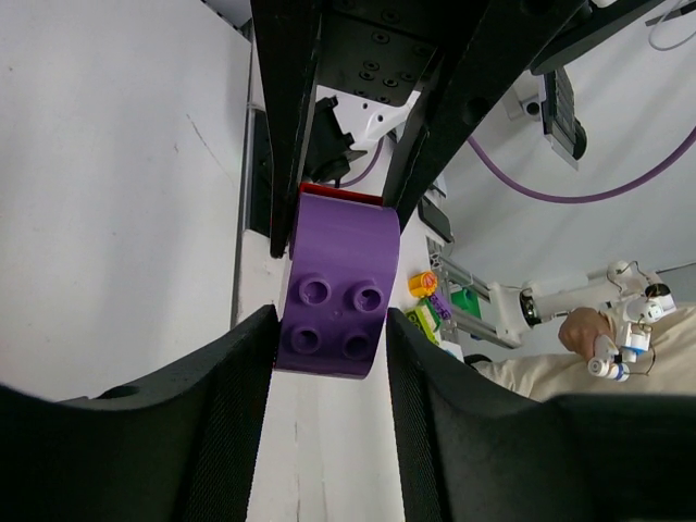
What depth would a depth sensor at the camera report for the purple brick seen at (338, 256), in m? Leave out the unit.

0.12

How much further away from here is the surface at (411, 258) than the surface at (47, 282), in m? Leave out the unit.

0.55

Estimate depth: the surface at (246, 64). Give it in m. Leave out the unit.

0.64

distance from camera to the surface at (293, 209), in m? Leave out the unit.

0.16

